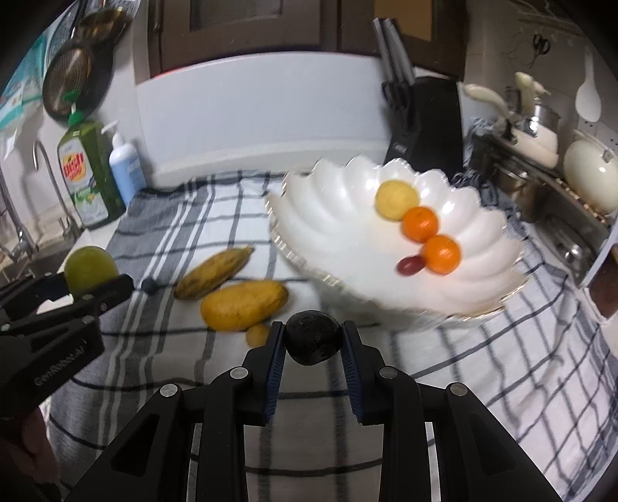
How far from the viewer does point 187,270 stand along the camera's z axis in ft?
0.84

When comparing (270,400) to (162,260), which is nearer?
(270,400)

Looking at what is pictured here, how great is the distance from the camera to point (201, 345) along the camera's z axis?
7.44 inches

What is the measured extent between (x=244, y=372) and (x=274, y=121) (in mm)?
458

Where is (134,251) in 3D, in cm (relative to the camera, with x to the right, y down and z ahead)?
(-26.3, -2.1, 28.0)

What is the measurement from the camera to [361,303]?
0.487 ft

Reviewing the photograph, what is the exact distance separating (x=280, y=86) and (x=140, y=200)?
342 millimetres

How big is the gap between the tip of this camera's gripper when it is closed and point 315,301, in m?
0.10

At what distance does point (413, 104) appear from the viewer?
0.30 meters

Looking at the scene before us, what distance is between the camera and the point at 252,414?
62 millimetres

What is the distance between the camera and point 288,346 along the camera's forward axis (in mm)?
114

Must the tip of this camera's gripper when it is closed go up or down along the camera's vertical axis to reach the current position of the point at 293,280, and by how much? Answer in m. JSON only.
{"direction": "up", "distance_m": 0.021}

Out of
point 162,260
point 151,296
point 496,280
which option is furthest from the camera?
point 162,260

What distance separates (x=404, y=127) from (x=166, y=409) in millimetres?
475

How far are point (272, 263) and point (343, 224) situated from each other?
0.356 feet

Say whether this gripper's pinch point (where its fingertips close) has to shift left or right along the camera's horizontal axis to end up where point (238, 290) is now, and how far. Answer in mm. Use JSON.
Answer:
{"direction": "left", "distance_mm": 60}

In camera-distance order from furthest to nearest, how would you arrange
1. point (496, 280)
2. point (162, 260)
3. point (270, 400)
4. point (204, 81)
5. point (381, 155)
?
point (381, 155)
point (204, 81)
point (162, 260)
point (496, 280)
point (270, 400)

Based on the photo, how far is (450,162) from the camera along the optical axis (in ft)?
1.26

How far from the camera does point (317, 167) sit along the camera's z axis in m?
0.31

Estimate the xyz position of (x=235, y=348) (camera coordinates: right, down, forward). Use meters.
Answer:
(-0.066, 0.071, 0.189)

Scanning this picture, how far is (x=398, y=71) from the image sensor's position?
28.7 centimetres

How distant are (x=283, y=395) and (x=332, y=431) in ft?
0.15

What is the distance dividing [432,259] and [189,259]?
283 millimetres

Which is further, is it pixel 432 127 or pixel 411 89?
pixel 432 127

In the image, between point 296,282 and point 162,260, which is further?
point 162,260

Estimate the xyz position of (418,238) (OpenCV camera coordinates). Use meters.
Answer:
(0.129, -0.033, 0.268)

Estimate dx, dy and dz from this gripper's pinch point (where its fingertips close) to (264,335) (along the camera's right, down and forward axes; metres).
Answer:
(-0.039, 0.019, 0.051)
